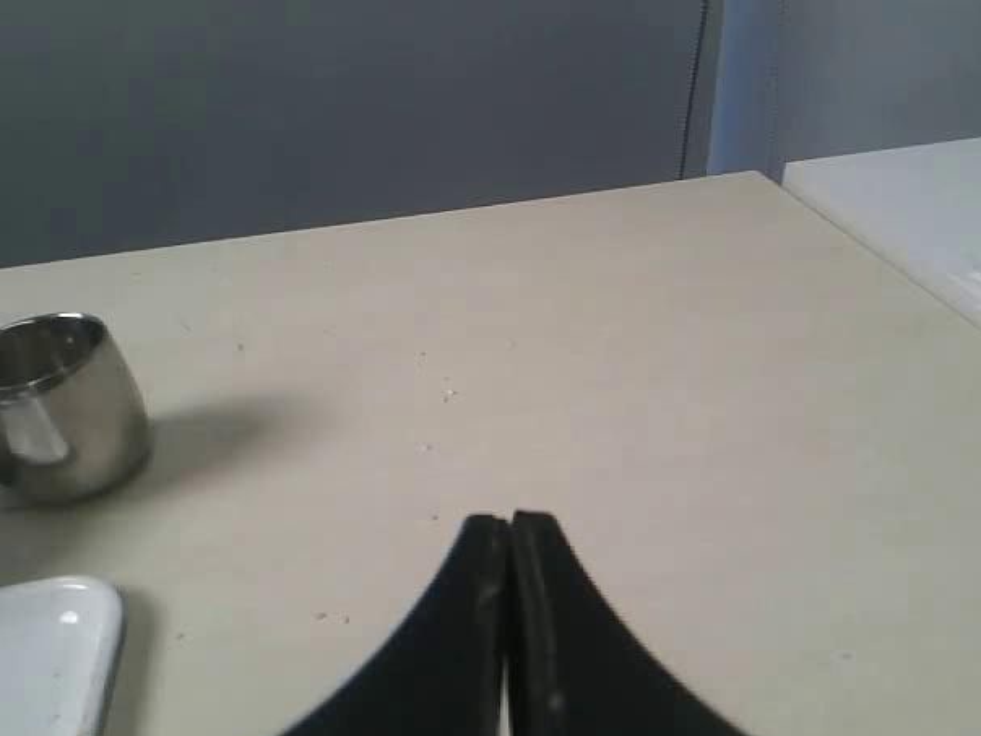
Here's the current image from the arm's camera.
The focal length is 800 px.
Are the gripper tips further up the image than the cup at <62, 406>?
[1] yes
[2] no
[2] no
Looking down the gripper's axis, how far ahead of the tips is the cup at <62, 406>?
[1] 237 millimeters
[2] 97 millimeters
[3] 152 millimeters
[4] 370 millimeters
[1] 237 millimeters
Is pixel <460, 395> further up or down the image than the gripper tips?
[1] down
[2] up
[2] up
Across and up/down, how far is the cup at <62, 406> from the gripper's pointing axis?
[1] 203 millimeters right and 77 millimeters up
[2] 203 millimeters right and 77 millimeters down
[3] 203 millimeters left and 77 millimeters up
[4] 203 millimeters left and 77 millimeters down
[4] 203 millimeters left and 77 millimeters down
